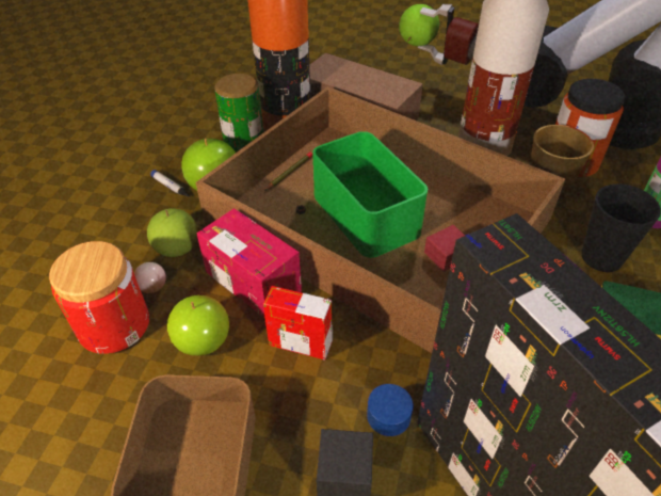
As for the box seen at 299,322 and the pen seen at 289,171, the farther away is the pen.
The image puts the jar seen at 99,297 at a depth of 621 millimetres.
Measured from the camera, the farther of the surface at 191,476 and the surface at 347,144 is the surface at 347,144.
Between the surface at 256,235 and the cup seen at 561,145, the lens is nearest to the surface at 256,235.
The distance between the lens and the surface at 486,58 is 822 millimetres.
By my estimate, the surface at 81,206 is 870 millimetres from the camera.
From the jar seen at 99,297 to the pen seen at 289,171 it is 380 millimetres.
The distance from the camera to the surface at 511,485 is 486 millimetres.
